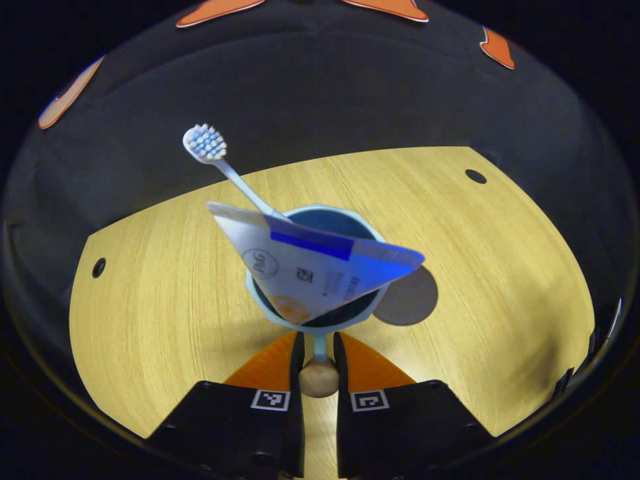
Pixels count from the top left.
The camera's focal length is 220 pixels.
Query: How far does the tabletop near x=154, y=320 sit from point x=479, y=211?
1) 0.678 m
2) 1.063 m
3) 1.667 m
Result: 1
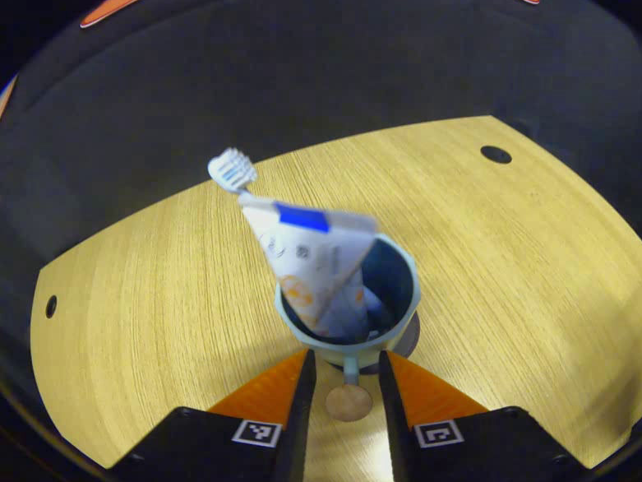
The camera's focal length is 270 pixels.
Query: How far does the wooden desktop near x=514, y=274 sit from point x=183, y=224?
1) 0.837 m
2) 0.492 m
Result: 2
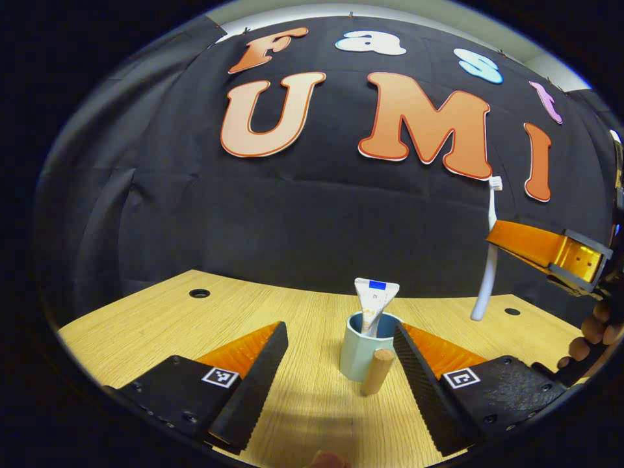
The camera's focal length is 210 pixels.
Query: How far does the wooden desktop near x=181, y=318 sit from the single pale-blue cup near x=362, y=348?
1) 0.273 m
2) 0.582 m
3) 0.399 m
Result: 3
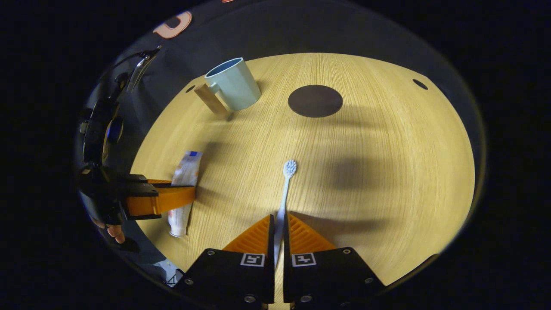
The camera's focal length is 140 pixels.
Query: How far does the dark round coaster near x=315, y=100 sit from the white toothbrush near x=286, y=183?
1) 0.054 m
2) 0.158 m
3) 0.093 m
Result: 2
